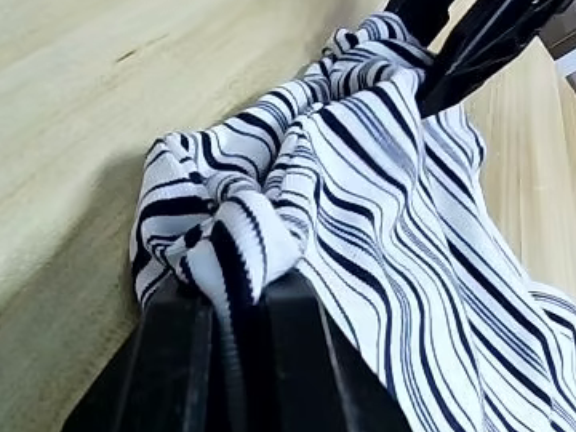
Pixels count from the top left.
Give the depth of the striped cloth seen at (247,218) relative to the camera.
8.7 cm or so.
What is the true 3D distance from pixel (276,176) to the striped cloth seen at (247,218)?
It comes to 5.8 cm.
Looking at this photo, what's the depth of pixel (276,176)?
14.3 cm, roughly.
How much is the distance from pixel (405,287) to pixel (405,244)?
Just about 1.9 cm.
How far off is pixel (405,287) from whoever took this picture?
About 16.8 cm from the camera.
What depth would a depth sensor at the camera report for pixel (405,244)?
It's roughly 18.1 cm from the lens.
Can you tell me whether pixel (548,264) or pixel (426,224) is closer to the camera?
Pixel (426,224) is closer.
